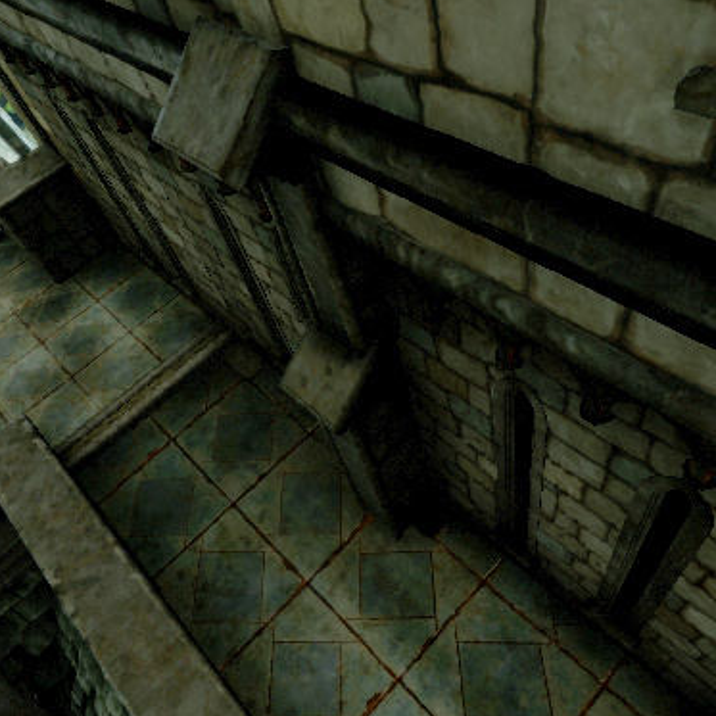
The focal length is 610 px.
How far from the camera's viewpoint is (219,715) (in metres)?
4.94

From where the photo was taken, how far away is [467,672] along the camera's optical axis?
17.6 feet

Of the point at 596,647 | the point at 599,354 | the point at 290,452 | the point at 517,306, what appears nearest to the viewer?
the point at 599,354

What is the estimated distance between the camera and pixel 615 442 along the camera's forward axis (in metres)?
3.13

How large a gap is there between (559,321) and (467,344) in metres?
1.20

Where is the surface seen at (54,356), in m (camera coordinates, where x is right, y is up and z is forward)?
(-4.32, 0.01, 8.81)

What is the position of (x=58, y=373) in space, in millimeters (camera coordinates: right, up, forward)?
(-4165, -231, 8588)

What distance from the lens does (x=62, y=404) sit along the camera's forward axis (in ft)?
27.0

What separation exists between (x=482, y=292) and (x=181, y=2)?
1.95 m

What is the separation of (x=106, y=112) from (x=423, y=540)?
5136 mm

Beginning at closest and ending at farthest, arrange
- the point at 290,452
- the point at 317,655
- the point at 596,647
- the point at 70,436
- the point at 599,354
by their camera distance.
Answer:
the point at 599,354 < the point at 596,647 < the point at 317,655 < the point at 290,452 < the point at 70,436

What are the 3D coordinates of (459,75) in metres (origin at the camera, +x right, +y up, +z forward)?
(0.32, 0.88, 1.96)

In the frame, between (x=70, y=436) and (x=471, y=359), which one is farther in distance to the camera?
(x=70, y=436)

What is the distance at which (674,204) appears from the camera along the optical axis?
1.67 m

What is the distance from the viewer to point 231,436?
24.4 ft

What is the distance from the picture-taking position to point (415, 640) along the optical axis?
561 centimetres

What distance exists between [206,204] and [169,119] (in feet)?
8.50

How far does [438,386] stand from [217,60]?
249cm

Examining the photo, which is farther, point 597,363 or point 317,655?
point 317,655

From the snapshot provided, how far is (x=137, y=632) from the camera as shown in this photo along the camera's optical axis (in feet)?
18.1

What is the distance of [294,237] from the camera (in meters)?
3.67

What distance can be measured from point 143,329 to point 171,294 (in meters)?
0.69

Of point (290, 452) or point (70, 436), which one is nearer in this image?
point (290, 452)
